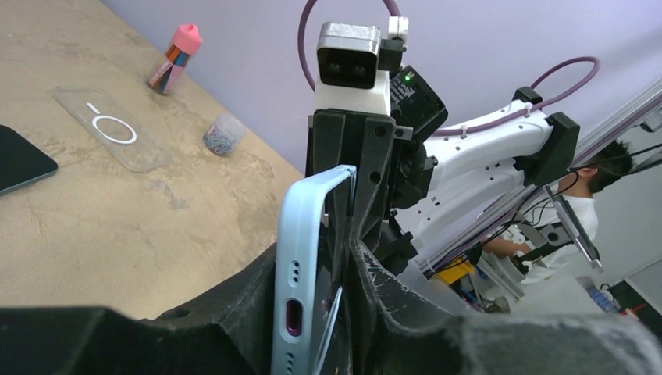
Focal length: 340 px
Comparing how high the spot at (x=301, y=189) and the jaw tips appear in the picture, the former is higher.
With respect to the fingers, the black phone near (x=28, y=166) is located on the left.
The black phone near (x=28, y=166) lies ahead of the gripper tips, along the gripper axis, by 0.159 meters.
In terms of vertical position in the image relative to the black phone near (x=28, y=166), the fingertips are further down.
